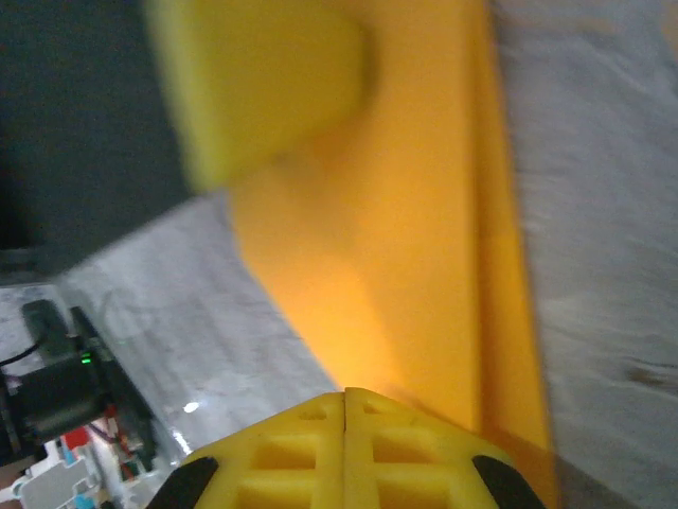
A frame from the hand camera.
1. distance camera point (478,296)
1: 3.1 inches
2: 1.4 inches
1: 3.1 inches
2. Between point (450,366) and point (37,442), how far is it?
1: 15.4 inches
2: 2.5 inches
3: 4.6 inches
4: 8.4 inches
1: 15.4 inches
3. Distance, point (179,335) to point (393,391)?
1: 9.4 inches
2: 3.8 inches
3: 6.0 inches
3: 6.0 inches
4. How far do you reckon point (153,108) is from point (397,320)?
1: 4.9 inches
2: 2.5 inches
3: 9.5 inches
2: 2.5 inches
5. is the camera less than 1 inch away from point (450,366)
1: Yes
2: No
2: No
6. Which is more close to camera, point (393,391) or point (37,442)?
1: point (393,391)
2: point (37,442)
1: point (393,391)
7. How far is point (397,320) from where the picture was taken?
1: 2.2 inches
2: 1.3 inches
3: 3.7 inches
3: 3.7 inches
